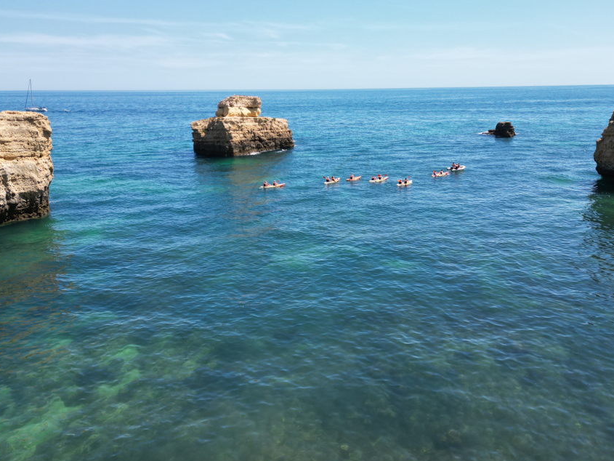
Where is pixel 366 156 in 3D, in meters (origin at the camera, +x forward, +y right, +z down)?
(74.71, 10.64, -13.12)

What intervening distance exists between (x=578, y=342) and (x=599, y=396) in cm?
394

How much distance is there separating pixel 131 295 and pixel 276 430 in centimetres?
1494

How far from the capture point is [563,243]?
109 feet

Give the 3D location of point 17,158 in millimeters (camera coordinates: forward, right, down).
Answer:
(37205, -25182, -6302)

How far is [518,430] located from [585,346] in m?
7.62

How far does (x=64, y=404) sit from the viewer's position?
17860 millimetres

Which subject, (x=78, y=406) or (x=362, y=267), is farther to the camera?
(x=362, y=267)

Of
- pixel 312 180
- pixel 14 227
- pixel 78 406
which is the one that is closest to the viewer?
pixel 78 406

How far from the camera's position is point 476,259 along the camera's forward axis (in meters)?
30.6

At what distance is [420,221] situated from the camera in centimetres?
4003

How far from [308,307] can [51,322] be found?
14.4 meters

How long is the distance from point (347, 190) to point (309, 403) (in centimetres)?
3699

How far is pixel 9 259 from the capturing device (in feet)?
105

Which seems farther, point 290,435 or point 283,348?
point 283,348

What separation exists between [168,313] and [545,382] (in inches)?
767

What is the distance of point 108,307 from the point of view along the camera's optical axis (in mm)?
25576

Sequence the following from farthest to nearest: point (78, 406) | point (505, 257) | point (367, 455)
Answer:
1. point (505, 257)
2. point (78, 406)
3. point (367, 455)

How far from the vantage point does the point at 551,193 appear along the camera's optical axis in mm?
47819

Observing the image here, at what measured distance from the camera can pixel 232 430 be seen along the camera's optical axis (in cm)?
1633

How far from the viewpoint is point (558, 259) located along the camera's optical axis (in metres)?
30.3

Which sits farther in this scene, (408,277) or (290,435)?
(408,277)

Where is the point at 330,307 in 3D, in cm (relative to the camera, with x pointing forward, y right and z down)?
(2491, 143, 453)
